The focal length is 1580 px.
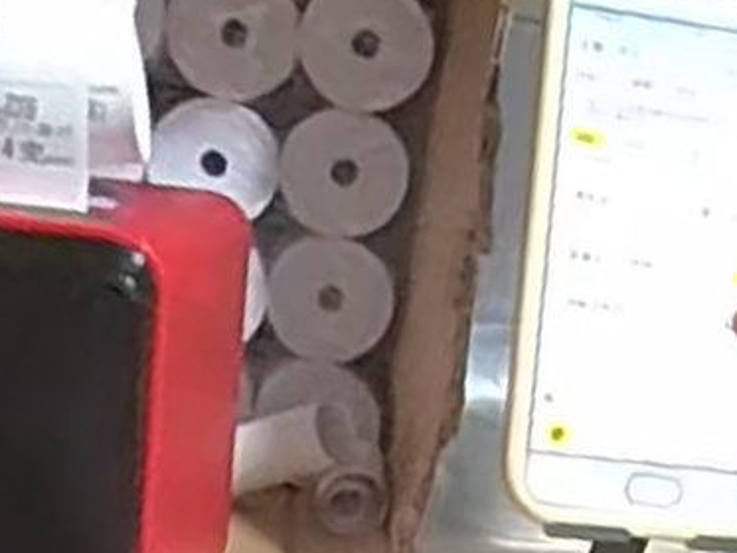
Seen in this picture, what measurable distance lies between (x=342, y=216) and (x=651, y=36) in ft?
0.619

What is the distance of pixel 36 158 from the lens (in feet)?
1.170

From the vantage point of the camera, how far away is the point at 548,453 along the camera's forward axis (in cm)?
39.1

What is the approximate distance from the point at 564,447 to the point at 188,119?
229 millimetres

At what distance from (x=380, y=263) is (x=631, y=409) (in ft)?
0.651

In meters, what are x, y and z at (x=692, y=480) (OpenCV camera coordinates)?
(0.082, 0.052, 0.391)

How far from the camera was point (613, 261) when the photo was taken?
40.1cm

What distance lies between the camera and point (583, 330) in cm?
39.7

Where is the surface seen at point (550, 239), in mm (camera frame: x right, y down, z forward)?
(46, -9, 401)

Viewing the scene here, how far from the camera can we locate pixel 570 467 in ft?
1.283

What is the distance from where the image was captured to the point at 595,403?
1.294 ft

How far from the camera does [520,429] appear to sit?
393 mm

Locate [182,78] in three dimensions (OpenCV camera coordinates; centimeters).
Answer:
(-6.2, -6.7, 56.6)

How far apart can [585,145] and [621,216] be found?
20 mm

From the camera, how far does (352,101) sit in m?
0.566

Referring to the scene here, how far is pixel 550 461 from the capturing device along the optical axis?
1.283ft
